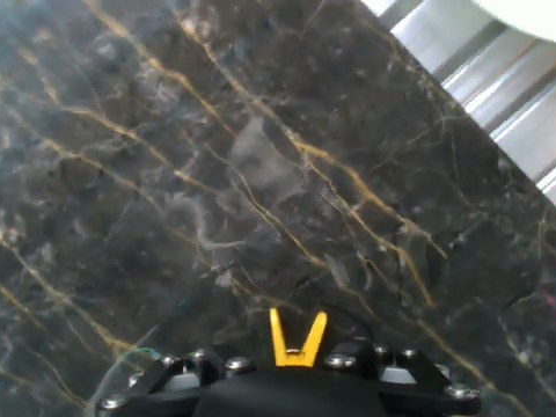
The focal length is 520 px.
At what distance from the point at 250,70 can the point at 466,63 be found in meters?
0.112

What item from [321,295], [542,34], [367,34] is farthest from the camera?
[321,295]

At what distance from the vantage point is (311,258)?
28.3 centimetres

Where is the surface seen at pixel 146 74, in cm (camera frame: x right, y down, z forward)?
(-6.7, -6.8, 26.8)

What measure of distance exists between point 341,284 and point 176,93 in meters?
0.134

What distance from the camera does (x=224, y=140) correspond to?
0.273 m

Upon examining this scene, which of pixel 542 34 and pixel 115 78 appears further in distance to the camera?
pixel 115 78

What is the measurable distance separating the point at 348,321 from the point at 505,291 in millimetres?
89

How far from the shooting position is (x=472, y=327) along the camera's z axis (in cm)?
29.0

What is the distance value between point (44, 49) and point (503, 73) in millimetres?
234

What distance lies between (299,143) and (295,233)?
0.158 feet

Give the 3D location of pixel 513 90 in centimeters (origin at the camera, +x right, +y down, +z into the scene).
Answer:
(12.4, -6.2, 27.1)

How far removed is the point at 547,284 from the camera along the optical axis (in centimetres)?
28.7

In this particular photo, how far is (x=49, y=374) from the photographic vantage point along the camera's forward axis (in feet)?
0.959

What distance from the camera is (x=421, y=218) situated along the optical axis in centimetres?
28.0

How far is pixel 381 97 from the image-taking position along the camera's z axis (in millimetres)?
270

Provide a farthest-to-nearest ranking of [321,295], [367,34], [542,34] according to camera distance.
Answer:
1. [321,295]
2. [367,34]
3. [542,34]

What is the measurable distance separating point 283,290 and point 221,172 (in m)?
0.072

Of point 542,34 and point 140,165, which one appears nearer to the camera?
point 542,34

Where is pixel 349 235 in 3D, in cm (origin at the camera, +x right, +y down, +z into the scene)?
(3.9, 1.5, 28.1)

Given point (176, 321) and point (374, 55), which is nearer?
point (374, 55)

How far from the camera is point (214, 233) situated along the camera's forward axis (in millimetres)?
280

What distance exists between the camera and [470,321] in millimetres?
290
